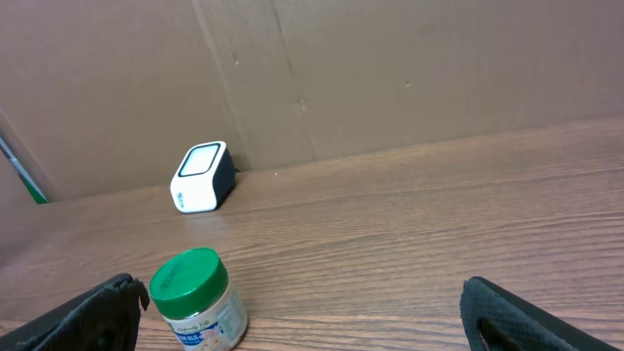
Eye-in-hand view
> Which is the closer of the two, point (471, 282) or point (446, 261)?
I'd say point (471, 282).
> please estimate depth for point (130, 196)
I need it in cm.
Estimated at 76.0 cm.
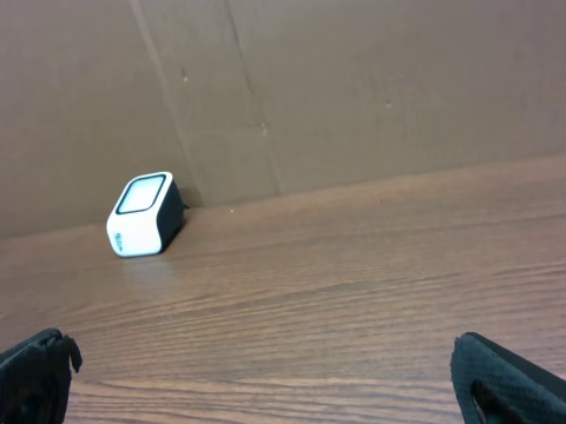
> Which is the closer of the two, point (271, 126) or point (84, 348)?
I'd say point (84, 348).
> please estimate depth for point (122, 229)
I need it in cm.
Estimated at 56.8 cm.
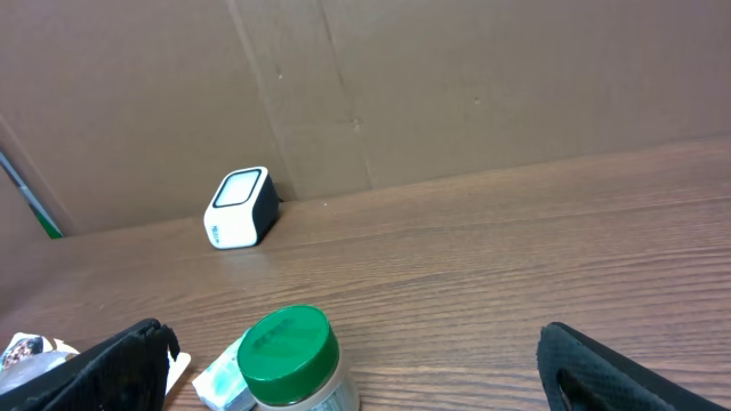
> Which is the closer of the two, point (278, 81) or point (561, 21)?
I'd say point (561, 21).
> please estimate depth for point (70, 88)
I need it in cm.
Estimated at 71.2 cm.
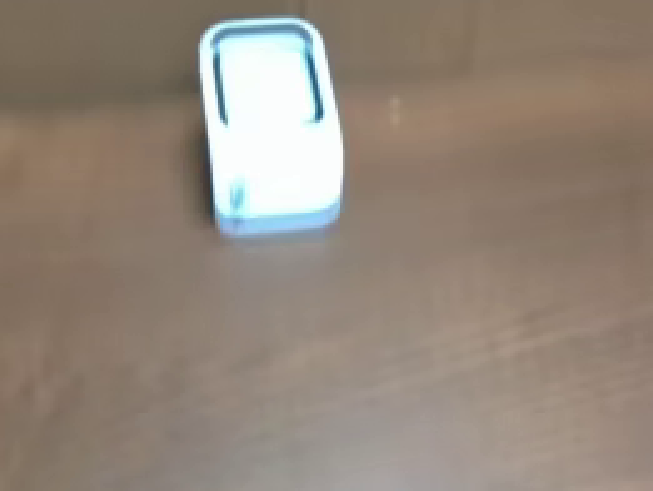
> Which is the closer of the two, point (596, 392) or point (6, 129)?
I'd say point (596, 392).
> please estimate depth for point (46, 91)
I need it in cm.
Estimated at 64.7 cm.
